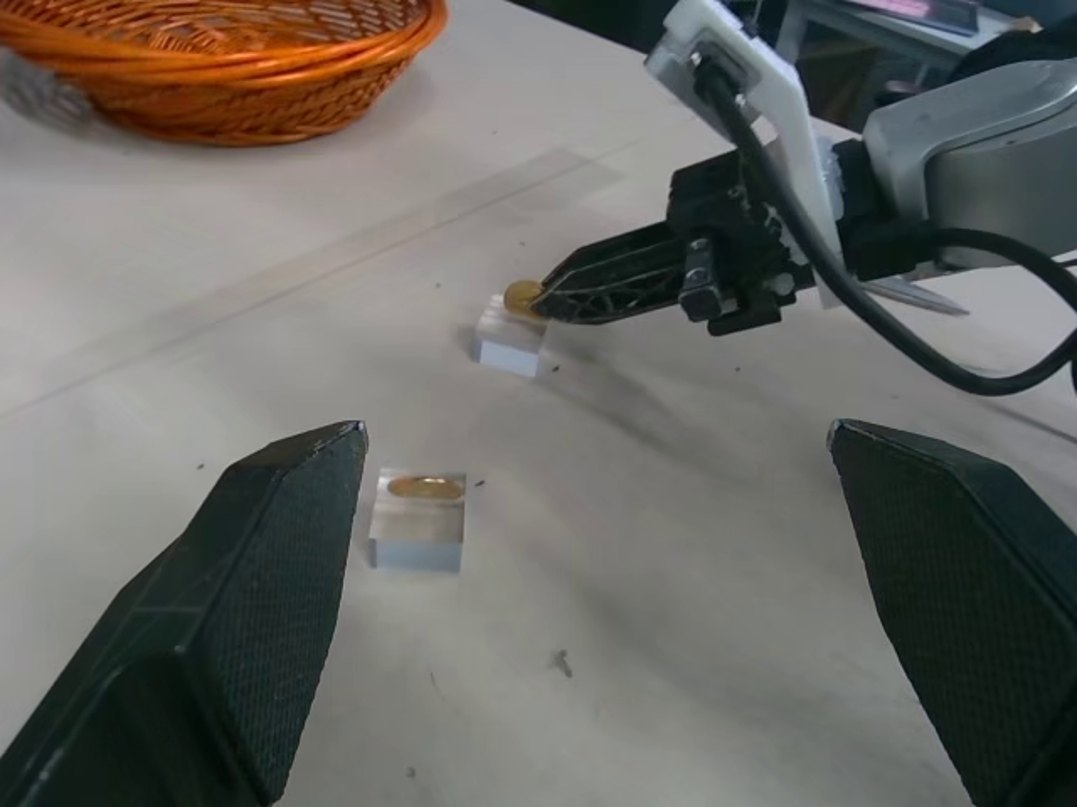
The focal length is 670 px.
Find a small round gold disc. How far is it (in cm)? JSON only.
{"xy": [406, 486], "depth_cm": 21.4}
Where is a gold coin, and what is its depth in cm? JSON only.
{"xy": [522, 293], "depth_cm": 29.0}
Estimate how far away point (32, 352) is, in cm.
25.3
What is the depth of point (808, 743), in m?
0.185
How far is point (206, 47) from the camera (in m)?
0.461
